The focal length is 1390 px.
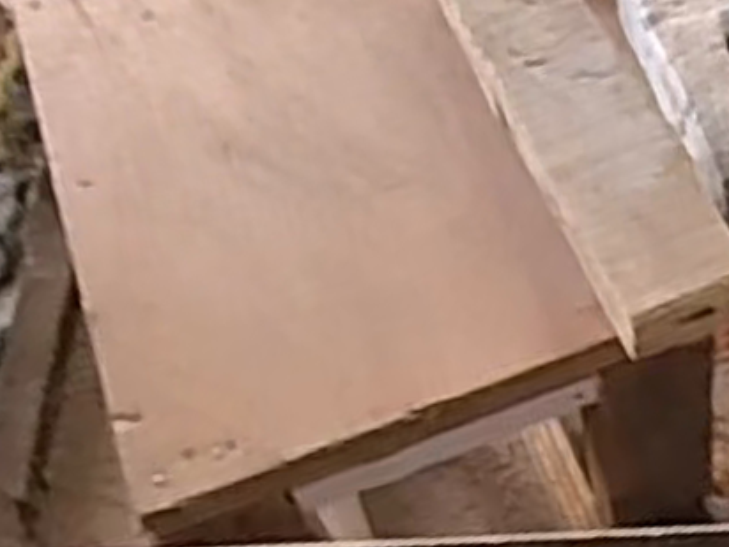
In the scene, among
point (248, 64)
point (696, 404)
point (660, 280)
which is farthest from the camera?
point (248, 64)

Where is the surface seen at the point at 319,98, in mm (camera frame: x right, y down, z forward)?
(-18, -75, 611)

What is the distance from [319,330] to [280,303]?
0.021 meters

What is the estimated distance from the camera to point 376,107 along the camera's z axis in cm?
60.0

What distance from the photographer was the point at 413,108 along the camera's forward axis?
596 millimetres

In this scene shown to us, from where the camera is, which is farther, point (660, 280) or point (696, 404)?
point (696, 404)

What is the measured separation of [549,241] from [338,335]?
89 mm

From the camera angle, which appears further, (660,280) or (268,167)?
(268,167)

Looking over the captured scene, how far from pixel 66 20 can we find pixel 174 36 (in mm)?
54

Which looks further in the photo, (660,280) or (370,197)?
(370,197)

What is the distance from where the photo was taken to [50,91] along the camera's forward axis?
64.2 cm

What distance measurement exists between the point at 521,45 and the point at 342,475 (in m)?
0.188

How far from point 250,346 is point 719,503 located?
25.6cm

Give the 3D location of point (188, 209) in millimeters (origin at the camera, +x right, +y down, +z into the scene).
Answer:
(-70, -26, 590)

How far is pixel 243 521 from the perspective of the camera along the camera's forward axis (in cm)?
53.0

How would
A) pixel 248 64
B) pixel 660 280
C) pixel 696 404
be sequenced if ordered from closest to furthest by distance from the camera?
pixel 660 280
pixel 696 404
pixel 248 64

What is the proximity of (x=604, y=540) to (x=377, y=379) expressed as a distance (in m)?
0.139

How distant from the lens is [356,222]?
1.864 feet

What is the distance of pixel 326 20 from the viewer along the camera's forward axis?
63.7 cm

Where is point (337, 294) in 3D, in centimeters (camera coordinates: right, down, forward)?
(-1.0, 0.8, 55.1)

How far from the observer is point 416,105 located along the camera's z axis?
59.7cm

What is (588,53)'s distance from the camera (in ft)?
1.843

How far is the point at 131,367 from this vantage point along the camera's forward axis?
553 millimetres
